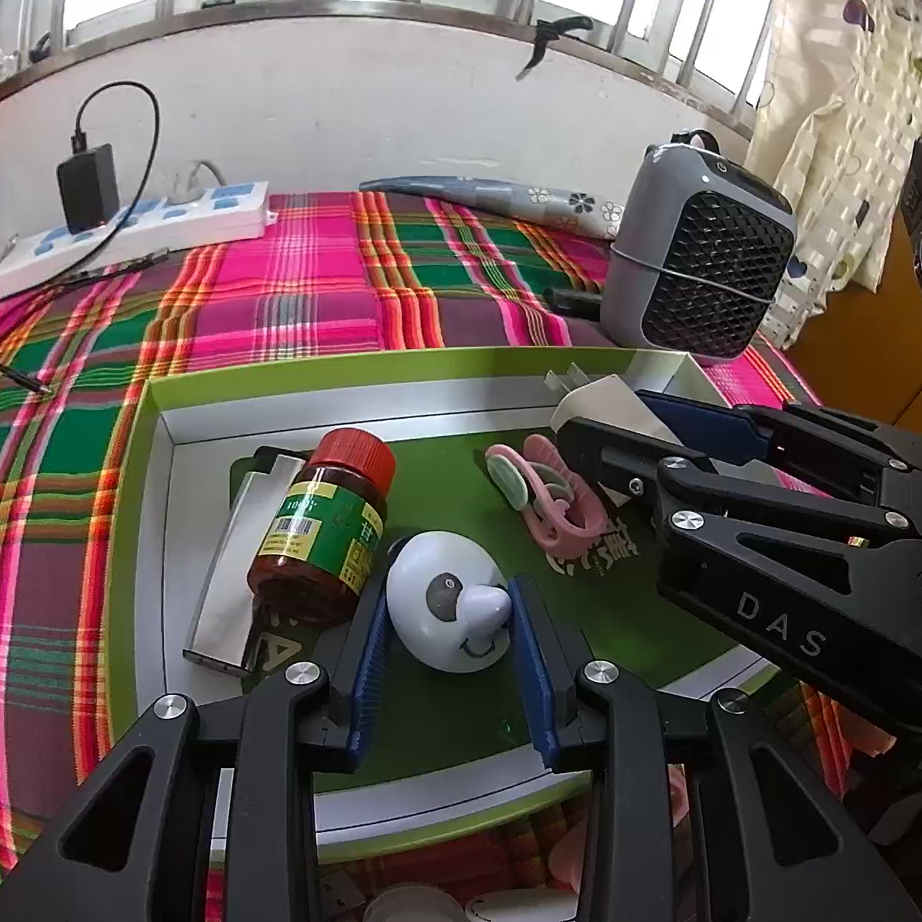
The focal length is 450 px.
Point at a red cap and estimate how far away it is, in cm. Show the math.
Location: (353, 448)
Opposite edges: (320, 441), (394, 471)
Size in the image = √((394 − 320)² + (471 − 441)²) = 80 px
Real size ≈ 2.5 cm
Distance from the camera = focal length × real size ÷ size in the image = 450 × 2.5 ÷ 80 = 14.1 cm
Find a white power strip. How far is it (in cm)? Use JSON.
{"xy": [232, 212], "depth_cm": 25.2}
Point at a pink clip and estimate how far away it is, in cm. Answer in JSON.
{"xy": [571, 527], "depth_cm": 14.1}
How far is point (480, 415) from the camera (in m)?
0.188
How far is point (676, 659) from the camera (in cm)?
13.5
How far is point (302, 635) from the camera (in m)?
0.122
